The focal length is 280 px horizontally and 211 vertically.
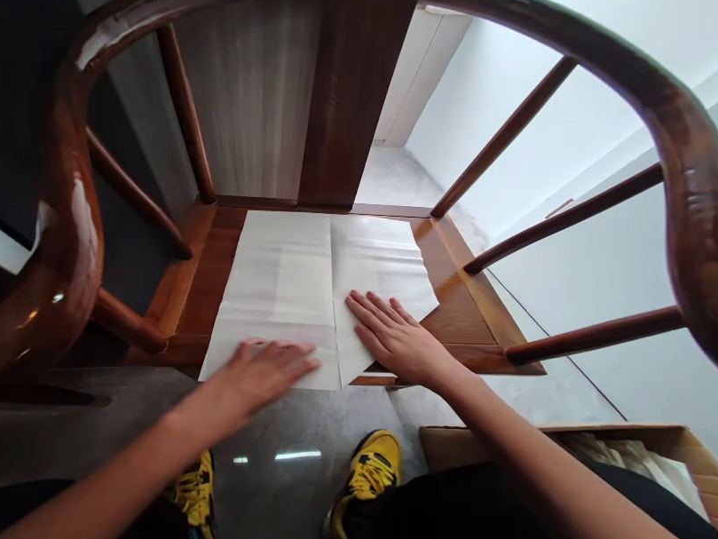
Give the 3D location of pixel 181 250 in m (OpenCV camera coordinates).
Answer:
(-0.283, -0.042, 0.401)

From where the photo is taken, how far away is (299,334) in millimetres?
388

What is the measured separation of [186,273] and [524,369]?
21.27 inches

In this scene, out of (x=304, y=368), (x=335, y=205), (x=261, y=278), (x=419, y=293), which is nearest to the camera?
(x=304, y=368)

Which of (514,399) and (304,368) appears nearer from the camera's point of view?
(304,368)

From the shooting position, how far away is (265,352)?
0.318m

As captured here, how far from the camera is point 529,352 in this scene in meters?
0.444

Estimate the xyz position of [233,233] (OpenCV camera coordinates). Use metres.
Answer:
(-0.235, -0.092, 0.496)

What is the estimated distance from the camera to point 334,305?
1.454 feet

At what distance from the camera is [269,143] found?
553 mm

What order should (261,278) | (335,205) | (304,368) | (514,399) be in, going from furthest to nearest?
(514,399) → (335,205) → (261,278) → (304,368)

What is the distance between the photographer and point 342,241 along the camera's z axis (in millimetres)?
551

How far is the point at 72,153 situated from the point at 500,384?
4.121 feet

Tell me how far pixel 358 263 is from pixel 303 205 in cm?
22.0

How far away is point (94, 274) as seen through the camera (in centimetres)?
15.6

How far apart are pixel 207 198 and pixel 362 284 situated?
39.4cm

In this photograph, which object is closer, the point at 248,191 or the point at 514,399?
the point at 248,191

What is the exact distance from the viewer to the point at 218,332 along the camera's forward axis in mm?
355

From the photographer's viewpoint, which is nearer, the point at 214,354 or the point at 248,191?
the point at 214,354

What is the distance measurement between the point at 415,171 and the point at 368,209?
1.373 meters

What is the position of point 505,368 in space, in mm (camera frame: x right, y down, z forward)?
(199, 187, 467)

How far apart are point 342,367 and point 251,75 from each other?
24.43 inches

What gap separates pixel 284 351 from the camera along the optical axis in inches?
12.83
